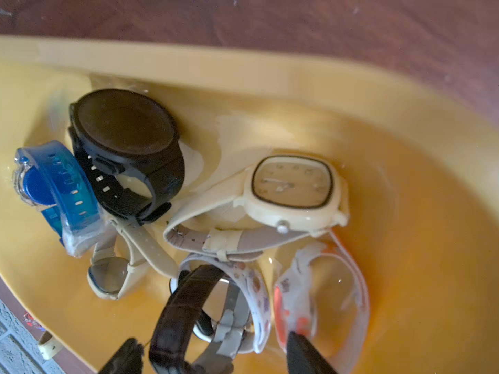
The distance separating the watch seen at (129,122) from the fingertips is 4 inches.
